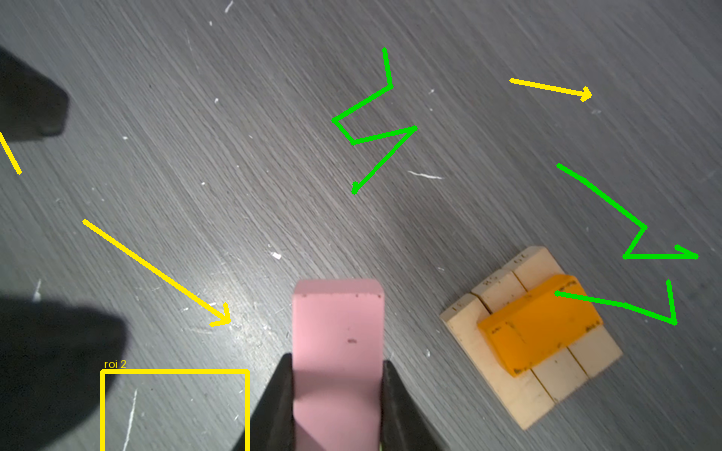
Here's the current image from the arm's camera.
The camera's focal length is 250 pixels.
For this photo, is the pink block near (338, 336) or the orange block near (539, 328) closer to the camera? The pink block.
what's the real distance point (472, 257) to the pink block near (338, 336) 5.1 inches.
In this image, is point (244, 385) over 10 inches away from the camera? No.
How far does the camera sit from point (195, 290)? 7.0 inches.
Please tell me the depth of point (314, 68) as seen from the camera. 7.2 inches.
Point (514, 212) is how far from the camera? 6.8 inches.
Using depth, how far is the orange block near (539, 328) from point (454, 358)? 2.1 inches.
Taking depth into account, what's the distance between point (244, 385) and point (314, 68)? 8.4 inches.
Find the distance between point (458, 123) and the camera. 7.0 inches.
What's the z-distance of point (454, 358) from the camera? 6.6 inches.
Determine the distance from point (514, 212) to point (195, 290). 8.9 inches.
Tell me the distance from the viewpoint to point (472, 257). 6.7 inches.
